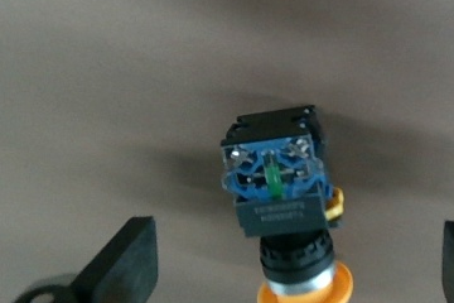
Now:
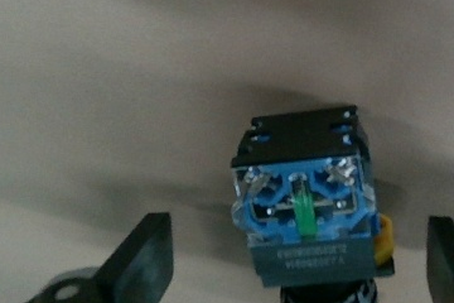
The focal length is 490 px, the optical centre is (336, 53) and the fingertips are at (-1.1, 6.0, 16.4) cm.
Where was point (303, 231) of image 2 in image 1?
[273, 192]
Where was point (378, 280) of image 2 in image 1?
[331, 232]
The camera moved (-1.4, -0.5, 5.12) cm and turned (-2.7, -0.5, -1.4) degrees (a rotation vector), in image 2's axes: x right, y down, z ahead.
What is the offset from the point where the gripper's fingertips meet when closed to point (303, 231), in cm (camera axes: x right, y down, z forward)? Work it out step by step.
In image 1: (273, 192)
Lens distortion: small
Corrected for the turn = (273, 192) rotated by (2.7, 0.5, 1.4) degrees = (275, 166)
Parallax in y = 166 − 231 = -65 px
Pixels from centre = 166 − 53 = 113 px
Depth = (focal length × move down − pixels from centre × move ahead) ÷ parallax = (490 × (-0.5) − 113 × 5.12) ÷ (-65) = (-245 − 578.56) ÷ (-65) = -823.56 ÷ (-65) = 12.7 cm
Right of the camera = (x − centre x) × depth ÷ focal length = (303 − 336) × 12.7 ÷ 490 = -0.9 cm
Down from the camera = (y − centre y) × depth ÷ focal length = (231 − 53) × 12.7 ÷ 490 = 4.6 cm
From the fingertips = (right, down, depth) − fingertips = (-0.9, 4.6, 12.7) − (-1.1, 6.0, 16.4) = (0.2, -1.4, -3.7) cm
Between the fingers? maybe
